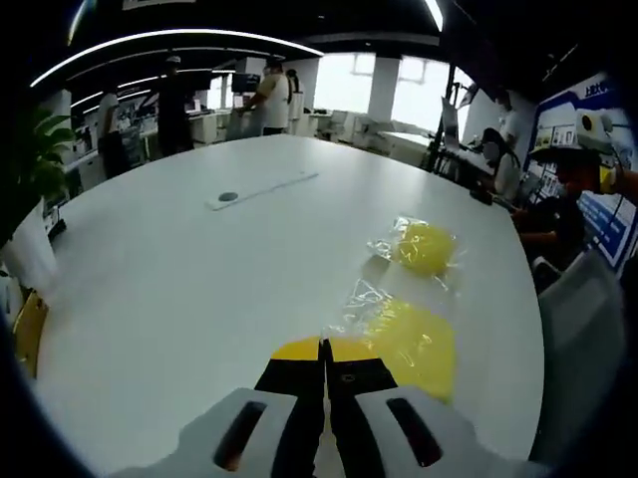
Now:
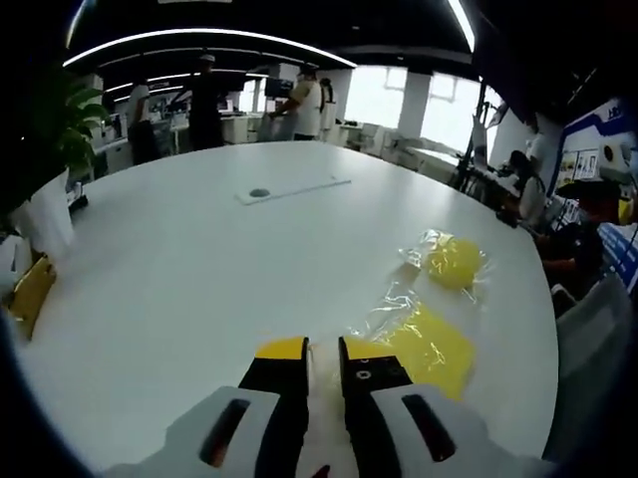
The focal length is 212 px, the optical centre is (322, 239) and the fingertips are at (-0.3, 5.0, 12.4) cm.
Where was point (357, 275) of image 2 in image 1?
[328, 270]
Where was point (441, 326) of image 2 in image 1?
[417, 316]
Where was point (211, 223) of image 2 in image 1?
[185, 232]
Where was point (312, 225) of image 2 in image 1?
[283, 224]
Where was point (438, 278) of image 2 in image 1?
[409, 267]
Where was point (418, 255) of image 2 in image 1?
[388, 246]
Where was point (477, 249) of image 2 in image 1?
[447, 235]
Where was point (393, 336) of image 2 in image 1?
[372, 330]
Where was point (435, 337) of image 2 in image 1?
[412, 328]
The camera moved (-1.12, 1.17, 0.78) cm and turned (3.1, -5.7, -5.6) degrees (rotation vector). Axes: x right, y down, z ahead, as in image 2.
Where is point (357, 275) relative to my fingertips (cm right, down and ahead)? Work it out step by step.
In image 1: (328, 270)
Lens distortion: small
Corrected for the turn = (328, 270) rotated by (-3.1, 5.7, 5.6) degrees = (346, 284)
Disparity in x = 346 - 357 = -11 px
Pixels from centre = 346 - 322 = 24 px
Depth = (focal length * move right - pixels from centre * move ahead) / disparity = (212 * (-1.12) - 24 * 0.78) / (-11) = (-237.44 - 18.72) / (-11) = -256.16 / (-11) = 23.3 cm
Right of the camera: about 3.9 cm
Down from the camera: about 4.1 cm
Offset = (right, down, depth) - fingertips = (3.9, 4.1, 23.3) - (-0.3, 5.0, 12.4) = (4.2, -0.9, 10.9) cm
Is that point where the fingertips would close? no
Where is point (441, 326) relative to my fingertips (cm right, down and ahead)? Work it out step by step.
In image 1: (417, 316)
Lens distortion: too large to triangulate
Depth by eye: about 13.9 cm
Right of the camera: about 9.4 cm
Down from the camera: about 6.9 cm
Offset = (right, down, depth) - fingertips = (9.4, 6.9, 13.9) - (-0.3, 5.0, 12.4) = (9.7, 1.9, 1.5) cm
Is that point where the fingertips would close? no
